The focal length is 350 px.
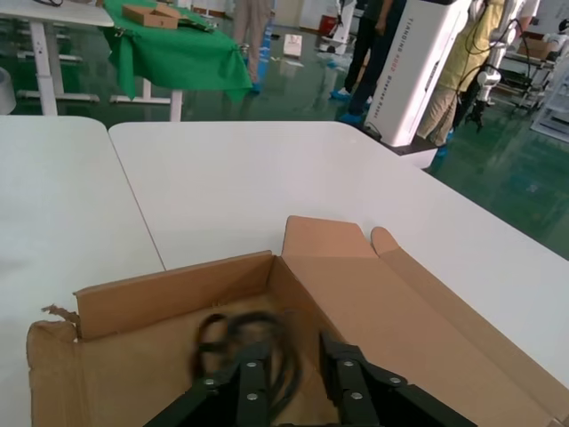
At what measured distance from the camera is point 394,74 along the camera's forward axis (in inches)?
80.14

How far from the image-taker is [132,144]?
58.5cm

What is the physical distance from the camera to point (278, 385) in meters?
0.291

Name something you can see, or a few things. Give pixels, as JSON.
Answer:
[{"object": "blurred cable", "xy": [241, 330]}]

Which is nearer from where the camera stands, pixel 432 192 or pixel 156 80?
pixel 432 192

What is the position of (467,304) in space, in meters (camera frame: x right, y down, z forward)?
(0.223, 0.110, 0.425)

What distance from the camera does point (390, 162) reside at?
2.674 ft

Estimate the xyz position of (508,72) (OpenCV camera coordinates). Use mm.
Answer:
(2881, -1845, 4451)

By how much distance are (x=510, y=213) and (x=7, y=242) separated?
268.4 centimetres

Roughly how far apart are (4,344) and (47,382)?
0.293 feet

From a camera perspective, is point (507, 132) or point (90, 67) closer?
point (90, 67)

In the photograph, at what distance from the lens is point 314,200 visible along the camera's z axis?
0.578 meters

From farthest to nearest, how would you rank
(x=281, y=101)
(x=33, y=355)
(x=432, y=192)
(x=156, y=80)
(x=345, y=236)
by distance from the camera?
(x=281, y=101)
(x=156, y=80)
(x=432, y=192)
(x=345, y=236)
(x=33, y=355)

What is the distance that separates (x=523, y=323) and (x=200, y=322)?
0.402m

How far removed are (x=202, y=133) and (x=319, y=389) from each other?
1.755 feet

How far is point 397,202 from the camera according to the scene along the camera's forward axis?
647mm

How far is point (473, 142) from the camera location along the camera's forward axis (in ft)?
11.417

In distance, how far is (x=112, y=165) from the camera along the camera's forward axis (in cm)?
51.5
